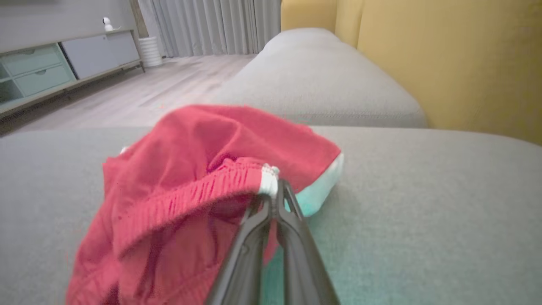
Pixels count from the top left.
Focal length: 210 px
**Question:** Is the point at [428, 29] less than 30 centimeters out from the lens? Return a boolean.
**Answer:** False

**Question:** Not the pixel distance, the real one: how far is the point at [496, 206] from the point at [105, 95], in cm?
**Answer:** 260

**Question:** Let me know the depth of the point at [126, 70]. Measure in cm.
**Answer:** 278

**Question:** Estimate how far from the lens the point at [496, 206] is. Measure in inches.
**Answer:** 7

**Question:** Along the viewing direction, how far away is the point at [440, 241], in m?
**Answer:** 0.15

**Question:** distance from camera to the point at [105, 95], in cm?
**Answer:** 193

